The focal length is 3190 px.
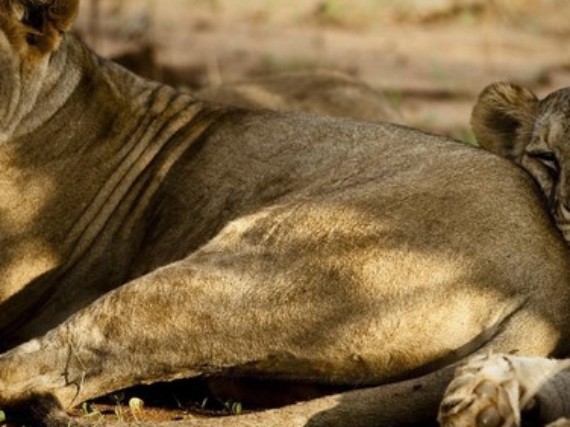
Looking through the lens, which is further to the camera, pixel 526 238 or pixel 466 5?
pixel 466 5

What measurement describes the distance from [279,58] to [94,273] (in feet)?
29.7

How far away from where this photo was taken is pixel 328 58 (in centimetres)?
1953

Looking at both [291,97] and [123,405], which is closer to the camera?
[123,405]

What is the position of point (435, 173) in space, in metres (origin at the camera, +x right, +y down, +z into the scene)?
(0.44, -0.12, 9.38)

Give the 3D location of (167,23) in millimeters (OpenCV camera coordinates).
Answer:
(-782, -1266, 21244)

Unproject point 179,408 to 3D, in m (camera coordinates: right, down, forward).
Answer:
(-0.30, 0.56, 9.17)

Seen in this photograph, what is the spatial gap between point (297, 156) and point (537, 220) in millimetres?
1375

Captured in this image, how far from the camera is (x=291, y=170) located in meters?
10.0

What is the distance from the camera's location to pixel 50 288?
10263 millimetres

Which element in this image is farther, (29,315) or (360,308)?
(29,315)

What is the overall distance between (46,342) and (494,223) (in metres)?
1.33

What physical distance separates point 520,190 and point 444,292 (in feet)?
2.39

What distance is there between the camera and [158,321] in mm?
8861

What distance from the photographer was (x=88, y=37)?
63.2 ft

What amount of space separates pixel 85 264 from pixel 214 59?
28.6 feet

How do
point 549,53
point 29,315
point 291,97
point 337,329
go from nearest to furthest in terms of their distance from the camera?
point 337,329 → point 29,315 → point 291,97 → point 549,53

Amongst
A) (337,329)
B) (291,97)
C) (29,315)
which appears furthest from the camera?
(291,97)

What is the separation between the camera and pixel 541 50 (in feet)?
67.4

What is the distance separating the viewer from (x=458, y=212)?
29.4ft

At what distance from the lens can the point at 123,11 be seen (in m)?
21.7

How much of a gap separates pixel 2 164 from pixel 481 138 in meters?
1.57

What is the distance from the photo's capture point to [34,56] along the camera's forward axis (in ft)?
33.9
